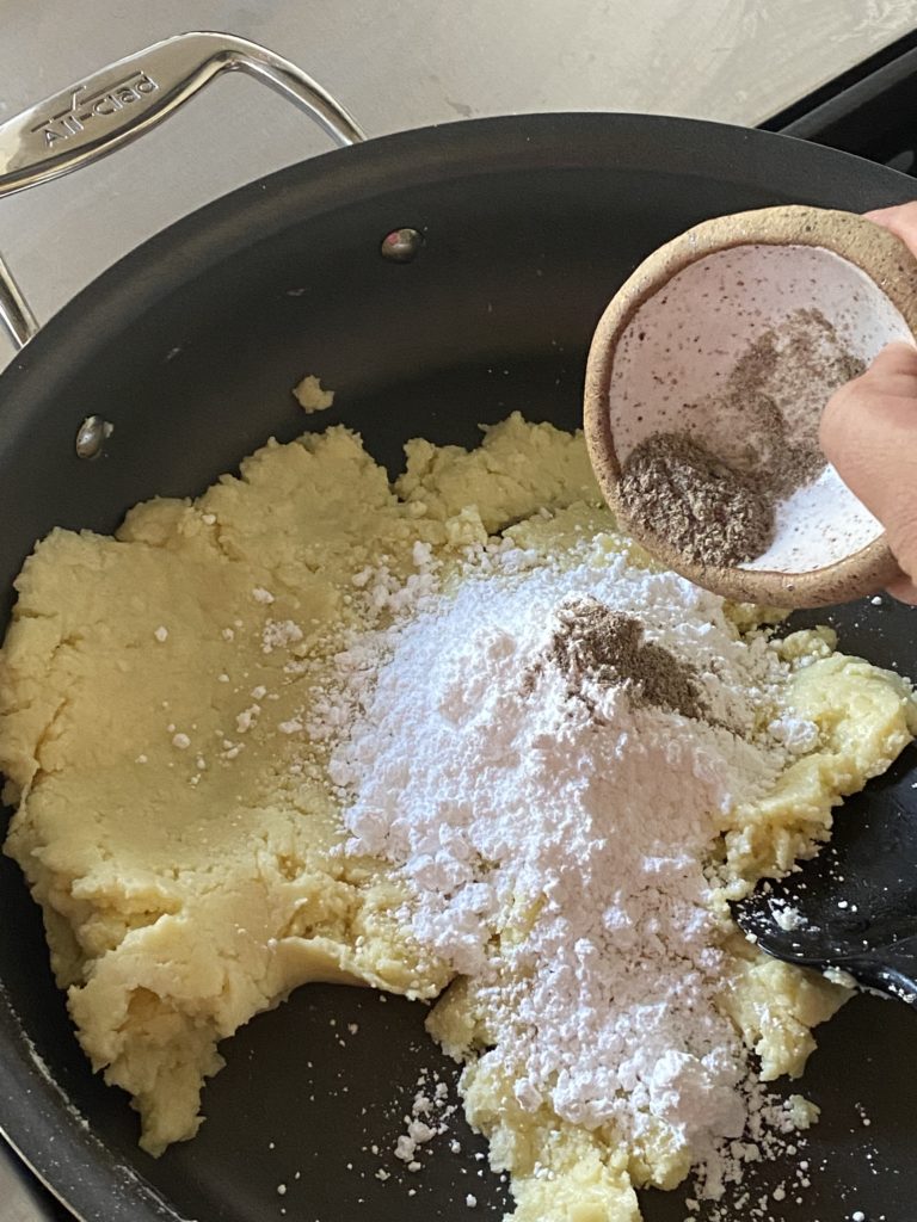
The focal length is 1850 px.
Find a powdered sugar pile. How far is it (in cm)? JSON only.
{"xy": [571, 837], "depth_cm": 43.0}
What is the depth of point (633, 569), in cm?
47.5
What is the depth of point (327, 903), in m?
0.435
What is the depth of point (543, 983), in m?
0.427
